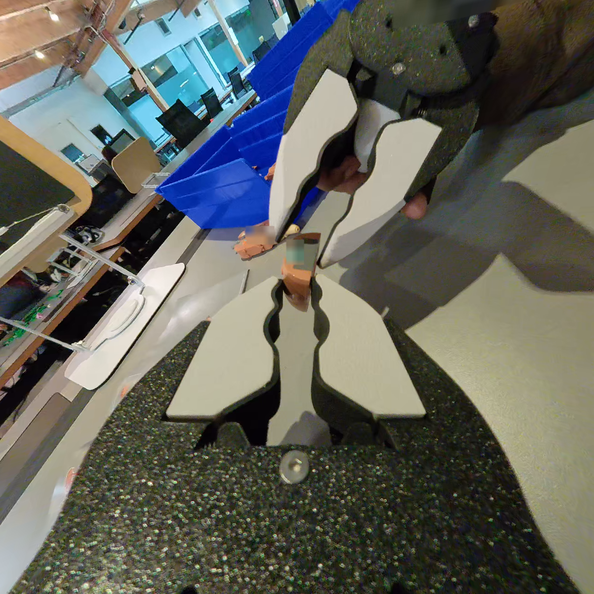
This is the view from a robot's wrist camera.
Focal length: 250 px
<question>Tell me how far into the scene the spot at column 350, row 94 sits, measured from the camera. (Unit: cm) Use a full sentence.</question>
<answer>The spot at column 350, row 94 is at a depth of 13.1 cm.</answer>
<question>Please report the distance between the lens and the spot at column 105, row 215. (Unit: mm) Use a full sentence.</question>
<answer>The camera sees the spot at column 105, row 215 at a depth of 2068 mm.</answer>
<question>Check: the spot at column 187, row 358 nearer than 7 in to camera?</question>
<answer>Yes.</answer>
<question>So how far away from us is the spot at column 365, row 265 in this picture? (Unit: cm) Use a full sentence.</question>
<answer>The spot at column 365, row 265 has a depth from the camera of 22.4 cm.</answer>
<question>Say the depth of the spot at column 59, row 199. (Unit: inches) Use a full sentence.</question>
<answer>Along the camera's viewing axis, the spot at column 59, row 199 is 15.3 in out.</answer>
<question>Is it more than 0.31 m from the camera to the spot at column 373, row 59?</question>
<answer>No.</answer>
